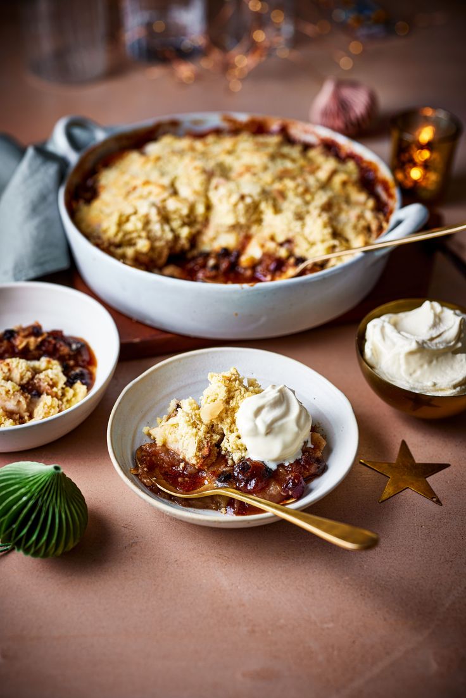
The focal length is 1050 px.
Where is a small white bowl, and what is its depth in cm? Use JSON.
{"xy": [193, 385], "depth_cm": 76.3}
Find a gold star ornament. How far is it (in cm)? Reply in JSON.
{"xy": [407, 474], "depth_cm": 73.9}
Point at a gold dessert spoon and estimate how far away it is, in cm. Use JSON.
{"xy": [290, 515], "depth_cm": 63.8}
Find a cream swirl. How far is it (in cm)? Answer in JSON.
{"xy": [273, 425], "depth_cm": 67.9}
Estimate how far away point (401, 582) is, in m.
0.675
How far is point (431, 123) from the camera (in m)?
1.035
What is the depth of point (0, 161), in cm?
94.6
